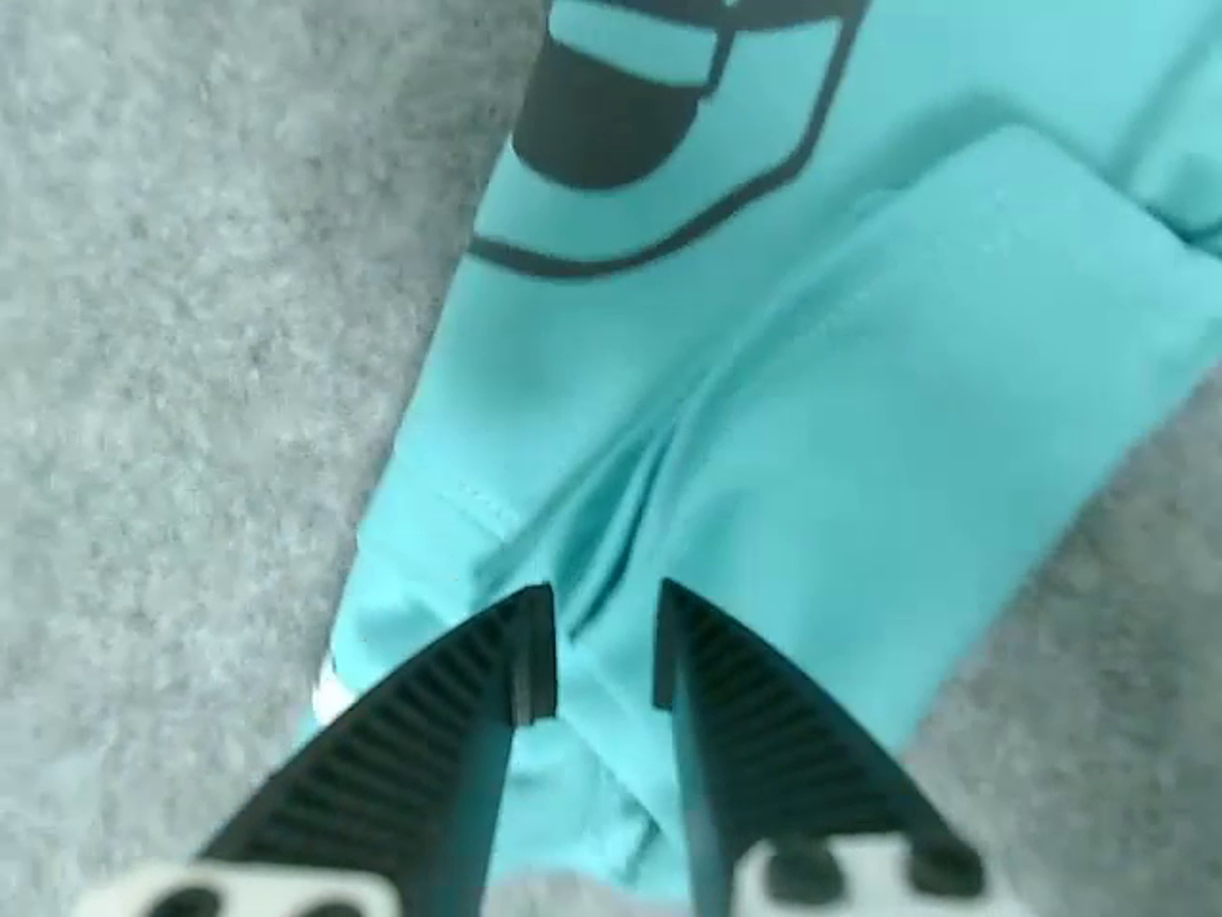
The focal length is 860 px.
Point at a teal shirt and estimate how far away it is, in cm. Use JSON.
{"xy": [860, 383], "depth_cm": 15.4}
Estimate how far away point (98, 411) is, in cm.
18.4
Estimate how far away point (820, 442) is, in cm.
15.5
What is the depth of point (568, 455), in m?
0.157
